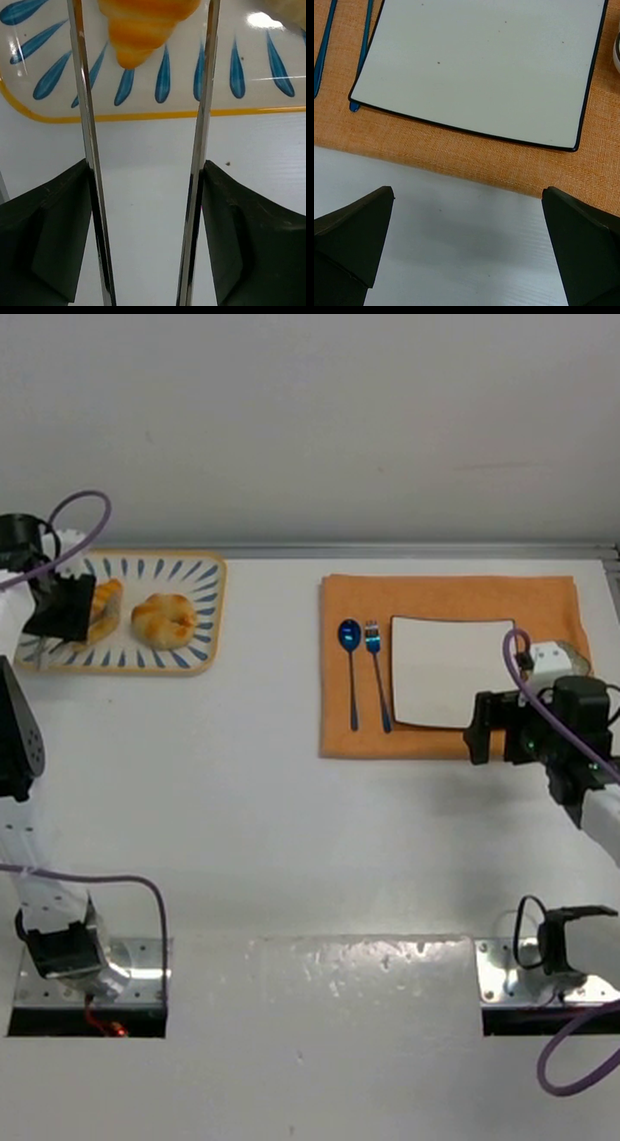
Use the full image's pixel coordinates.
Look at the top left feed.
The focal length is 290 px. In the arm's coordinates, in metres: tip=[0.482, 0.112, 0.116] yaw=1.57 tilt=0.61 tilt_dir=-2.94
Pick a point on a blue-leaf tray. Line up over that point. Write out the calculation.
Blue-leaf tray: at (142, 114)
Going straight down, the gripper lands at: (168, 120)
Offset right in the image ≈ -0.020 m
Offset up in the image ≈ 0.006 m
Image right, in the arm's axes = (cos(yaw), sin(yaw)) = (cos(1.57), sin(1.57)) = (0.001, 1.000)
Image up, in the arm's axes = (-sin(yaw), cos(yaw)) = (-1.000, 0.001)
Move = offset right × image right + offset up × image up = -0.020 × (0.001, 1.000) + 0.006 × (-1.000, 0.001) = (-0.006, -0.020) m
New position = tip + move = (0.482, 0.112) + (-0.006, -0.020) = (0.476, 0.092) m
Distance to move = √((-0.006)² + (-0.020)²) = 0.021 m
Lined up to begin with (within 0.02 m)? 0.021 ≥ 0.02, so no
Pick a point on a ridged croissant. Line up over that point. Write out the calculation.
Ridged croissant: at (142, 12)
Going straight down, the gripper lands at: (168, 120)
Offset right in the image ≈ -0.012 m
Offset up in the image ≈ 0.081 m
Image right, in the arm's axes = (cos(yaw), sin(yaw)) = (cos(1.57), sin(1.57)) = (0.001, 1.000)
Image up, in the arm's axes = (-sin(yaw), cos(yaw)) = (-1.000, 0.001)
Move = offset right × image right + offset up × image up = -0.012 × (0.001, 1.000) + 0.081 × (-1.000, 0.001) = (-0.081, -0.012) m
New position = tip + move = (0.482, 0.112) + (-0.081, -0.012) = (0.401, 0.100) m
Distance to move = √((-0.081)² + (-0.012)²) = 0.082 m
Lined up to begin with (within 0.02 m)? 0.082 ≥ 0.02, so no
